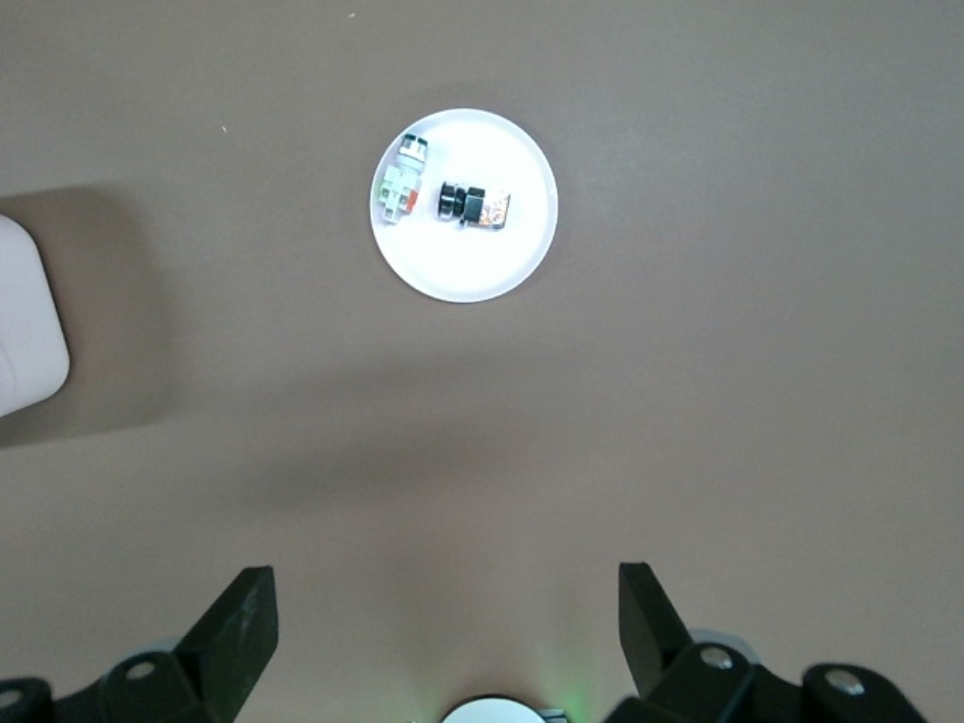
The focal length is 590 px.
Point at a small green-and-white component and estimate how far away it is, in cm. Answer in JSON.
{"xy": [401, 181], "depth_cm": 55.1}
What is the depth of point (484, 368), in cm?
61.9
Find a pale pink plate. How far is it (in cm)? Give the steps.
Pixel: (467, 276)
Edges: (463, 109), (463, 303)
Size in pixels = 303 - 109 = 194 px
True size ≈ 18.8 cm
Depth = focal length * true size / size in pixels = 590 * 18.8 / 194 = 57.2 cm
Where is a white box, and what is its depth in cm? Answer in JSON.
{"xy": [23, 339], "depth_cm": 54.9}
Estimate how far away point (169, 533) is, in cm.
66.4
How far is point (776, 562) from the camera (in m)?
0.652
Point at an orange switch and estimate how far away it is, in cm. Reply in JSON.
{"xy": [472, 205], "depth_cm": 57.2}
